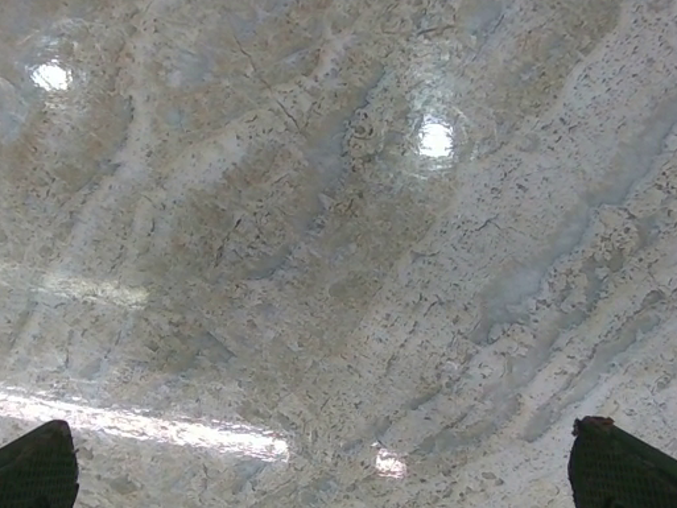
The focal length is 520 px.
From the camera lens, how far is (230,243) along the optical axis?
0.353 ft

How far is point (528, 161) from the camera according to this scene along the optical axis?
106mm

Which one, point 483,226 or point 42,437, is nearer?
point 42,437

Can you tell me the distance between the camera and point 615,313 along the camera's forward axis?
114mm

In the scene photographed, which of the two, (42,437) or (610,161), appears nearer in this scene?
(42,437)

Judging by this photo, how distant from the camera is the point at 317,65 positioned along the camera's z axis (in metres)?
0.10

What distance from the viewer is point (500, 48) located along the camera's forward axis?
101 millimetres

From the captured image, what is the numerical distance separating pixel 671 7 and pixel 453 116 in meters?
0.04

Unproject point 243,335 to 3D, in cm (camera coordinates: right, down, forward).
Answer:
(-2.1, 1.8, 11.2)

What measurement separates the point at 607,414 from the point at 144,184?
0.11 metres

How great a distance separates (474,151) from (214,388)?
0.07 meters

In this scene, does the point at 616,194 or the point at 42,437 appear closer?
the point at 42,437

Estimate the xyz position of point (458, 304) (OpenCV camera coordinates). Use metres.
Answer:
(0.026, 0.011, 0.112)

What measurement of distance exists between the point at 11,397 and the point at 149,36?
86 millimetres

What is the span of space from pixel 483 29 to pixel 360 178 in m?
0.04

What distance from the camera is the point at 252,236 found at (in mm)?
108

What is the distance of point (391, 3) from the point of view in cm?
9.8

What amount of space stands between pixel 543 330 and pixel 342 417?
48 millimetres

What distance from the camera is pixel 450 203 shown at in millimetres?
107

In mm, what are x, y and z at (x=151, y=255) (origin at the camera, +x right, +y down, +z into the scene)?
(-40, 0, 108)

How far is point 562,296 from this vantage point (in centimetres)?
11.2
